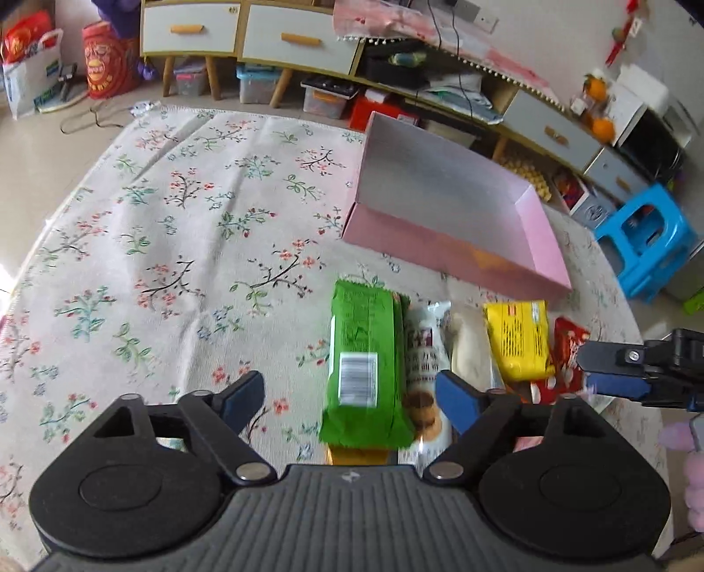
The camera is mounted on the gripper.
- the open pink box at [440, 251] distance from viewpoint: 27.9 cm
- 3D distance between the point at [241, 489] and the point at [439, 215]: 34.6 cm
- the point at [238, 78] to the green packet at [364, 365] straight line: 112.4 cm
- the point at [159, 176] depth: 27.3 cm
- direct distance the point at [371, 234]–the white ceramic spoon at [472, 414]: Not in this picture
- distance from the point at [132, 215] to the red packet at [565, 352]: 42.2 cm
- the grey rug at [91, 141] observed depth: No grey rug visible
